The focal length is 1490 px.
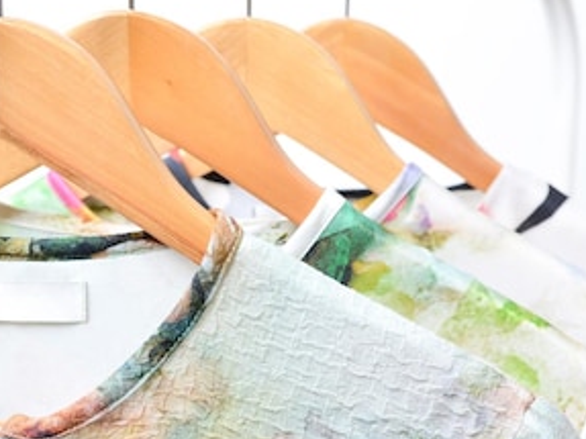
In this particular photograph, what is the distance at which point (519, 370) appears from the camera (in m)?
0.68

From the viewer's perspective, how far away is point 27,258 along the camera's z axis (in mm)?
658

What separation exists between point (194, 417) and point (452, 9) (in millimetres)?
955

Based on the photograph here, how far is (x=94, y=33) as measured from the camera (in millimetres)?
706

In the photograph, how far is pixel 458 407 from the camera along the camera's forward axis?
59 cm

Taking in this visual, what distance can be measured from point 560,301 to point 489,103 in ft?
2.34

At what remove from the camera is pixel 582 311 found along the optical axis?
775 mm

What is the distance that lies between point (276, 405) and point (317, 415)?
2cm

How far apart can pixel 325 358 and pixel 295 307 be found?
24 millimetres

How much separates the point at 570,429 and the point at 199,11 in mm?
1116

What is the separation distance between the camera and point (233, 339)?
1.94 ft

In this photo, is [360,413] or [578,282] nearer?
[360,413]

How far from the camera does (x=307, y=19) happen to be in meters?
1.58

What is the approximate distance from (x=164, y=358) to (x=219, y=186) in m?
0.40

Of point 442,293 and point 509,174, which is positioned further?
point 509,174

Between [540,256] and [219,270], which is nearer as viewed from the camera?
[219,270]

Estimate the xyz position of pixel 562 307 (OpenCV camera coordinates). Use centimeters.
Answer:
(14, 5, 78)

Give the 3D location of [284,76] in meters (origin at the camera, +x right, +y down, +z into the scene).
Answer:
(0.00, -0.08, 0.85)

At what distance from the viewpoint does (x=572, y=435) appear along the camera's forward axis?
1.92 ft

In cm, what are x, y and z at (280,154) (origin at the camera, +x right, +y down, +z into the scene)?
(-1, -3, 70)

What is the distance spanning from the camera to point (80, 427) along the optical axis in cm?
58
